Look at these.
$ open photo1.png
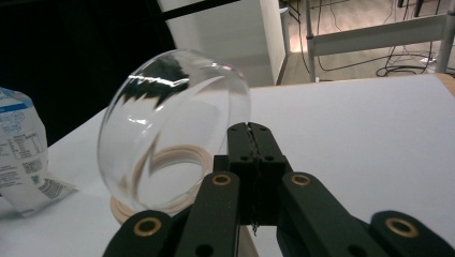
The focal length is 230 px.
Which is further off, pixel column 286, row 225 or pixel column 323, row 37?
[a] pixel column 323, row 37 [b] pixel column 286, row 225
a
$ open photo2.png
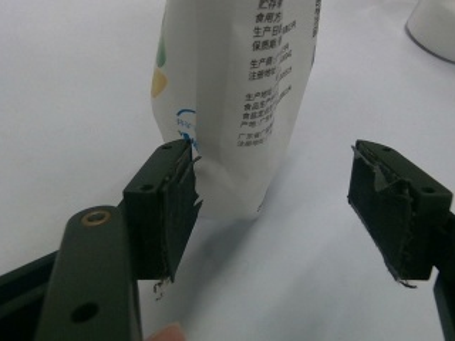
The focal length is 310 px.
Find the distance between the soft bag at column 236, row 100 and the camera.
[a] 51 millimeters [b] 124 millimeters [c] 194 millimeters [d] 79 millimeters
d
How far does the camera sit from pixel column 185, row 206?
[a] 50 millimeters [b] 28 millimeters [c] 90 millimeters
c
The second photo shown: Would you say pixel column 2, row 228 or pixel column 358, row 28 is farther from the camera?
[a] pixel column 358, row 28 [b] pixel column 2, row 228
a
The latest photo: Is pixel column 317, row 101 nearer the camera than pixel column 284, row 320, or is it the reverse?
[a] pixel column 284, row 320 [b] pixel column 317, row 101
a
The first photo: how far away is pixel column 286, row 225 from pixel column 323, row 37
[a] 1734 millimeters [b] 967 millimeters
a
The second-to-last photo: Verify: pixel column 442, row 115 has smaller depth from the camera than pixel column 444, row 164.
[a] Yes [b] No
b
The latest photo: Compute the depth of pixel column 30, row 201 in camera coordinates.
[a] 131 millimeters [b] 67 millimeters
a
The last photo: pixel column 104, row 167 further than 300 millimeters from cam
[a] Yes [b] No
b
